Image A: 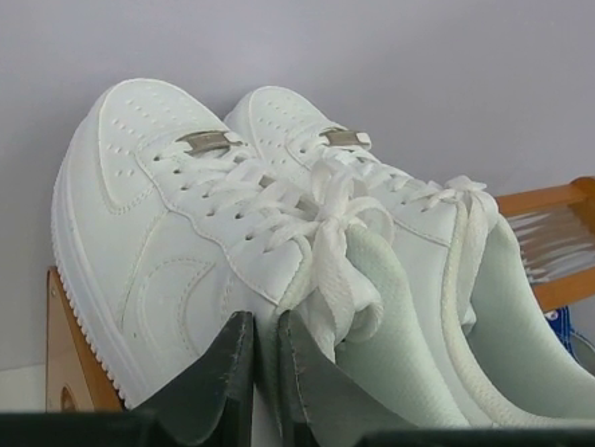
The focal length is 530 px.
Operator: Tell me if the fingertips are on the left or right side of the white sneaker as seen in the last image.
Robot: Left
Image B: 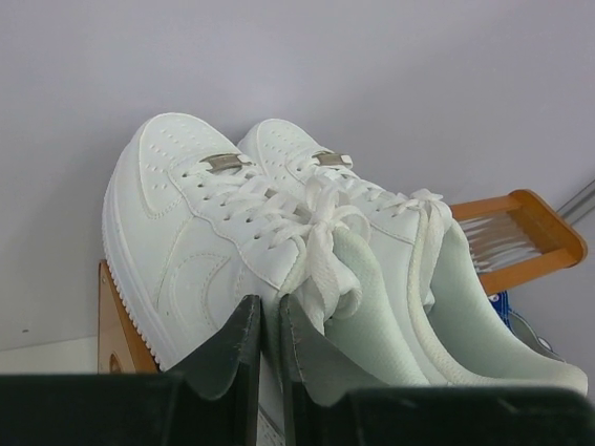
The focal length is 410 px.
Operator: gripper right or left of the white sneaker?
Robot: Left
